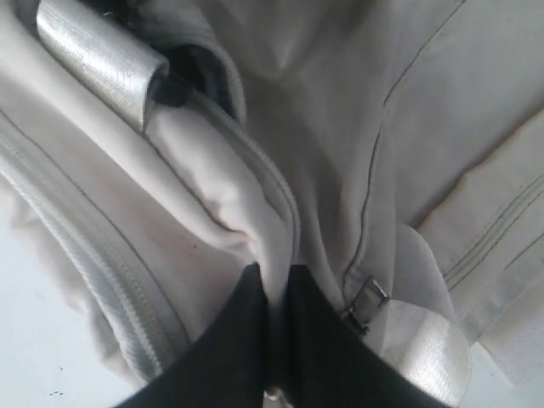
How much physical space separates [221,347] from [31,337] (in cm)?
29.7

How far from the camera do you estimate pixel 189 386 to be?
6.4 cm

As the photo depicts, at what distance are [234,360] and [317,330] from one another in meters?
0.019

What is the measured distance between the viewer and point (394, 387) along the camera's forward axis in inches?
2.55

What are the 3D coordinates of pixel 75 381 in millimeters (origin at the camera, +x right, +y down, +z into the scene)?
(-140, 140, 302)

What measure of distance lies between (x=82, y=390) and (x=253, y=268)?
10.25 inches

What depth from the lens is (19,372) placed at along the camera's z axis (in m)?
0.306

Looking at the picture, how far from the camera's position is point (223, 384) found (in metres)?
0.065

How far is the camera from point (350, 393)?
0.204 ft

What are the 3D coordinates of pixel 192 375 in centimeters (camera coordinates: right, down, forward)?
(-1.2, 3.1, 6.8)

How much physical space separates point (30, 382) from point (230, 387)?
0.313 metres

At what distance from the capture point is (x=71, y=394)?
301 mm

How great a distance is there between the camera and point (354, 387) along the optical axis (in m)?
0.064

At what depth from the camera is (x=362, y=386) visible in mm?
64

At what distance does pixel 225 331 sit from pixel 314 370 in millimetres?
20

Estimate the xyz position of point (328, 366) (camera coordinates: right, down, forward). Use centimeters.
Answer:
(1.0, 3.0, 7.1)

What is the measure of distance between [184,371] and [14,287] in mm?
309

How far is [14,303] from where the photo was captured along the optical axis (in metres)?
0.315
